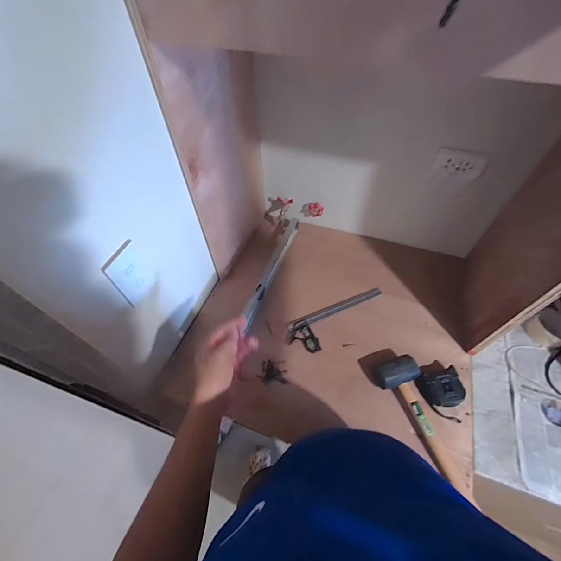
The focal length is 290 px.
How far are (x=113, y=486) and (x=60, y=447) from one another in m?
0.309

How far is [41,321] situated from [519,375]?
0.976 metres

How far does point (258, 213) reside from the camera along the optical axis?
3.289 ft

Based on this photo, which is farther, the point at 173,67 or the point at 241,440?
the point at 241,440

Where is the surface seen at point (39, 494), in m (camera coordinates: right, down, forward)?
(-0.929, 0.822, 1.102)

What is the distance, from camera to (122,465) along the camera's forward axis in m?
1.370

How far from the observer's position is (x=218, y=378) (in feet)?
1.513

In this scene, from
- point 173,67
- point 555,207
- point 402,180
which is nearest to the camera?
point 173,67

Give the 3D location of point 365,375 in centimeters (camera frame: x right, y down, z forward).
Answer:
(20.9, 23.4, 70.5)

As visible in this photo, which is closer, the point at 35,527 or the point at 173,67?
the point at 173,67

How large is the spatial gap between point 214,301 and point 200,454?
49.6 cm

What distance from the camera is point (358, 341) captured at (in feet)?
2.514

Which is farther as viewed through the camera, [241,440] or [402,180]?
[241,440]

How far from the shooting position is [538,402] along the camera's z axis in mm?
663

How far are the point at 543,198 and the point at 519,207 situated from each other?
70mm

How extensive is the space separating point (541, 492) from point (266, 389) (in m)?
0.595

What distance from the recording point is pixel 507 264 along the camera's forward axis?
61.5 centimetres

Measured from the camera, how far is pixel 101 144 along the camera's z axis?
47.2 cm

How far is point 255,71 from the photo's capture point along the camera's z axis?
69.0 cm

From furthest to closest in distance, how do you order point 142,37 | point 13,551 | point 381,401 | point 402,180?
point 13,551 > point 402,180 > point 381,401 > point 142,37

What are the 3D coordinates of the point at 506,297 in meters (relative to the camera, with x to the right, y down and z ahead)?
(0.476, 0.036, 0.602)

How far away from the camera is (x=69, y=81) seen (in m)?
0.430

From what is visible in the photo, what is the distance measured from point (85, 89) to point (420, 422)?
88.3 cm
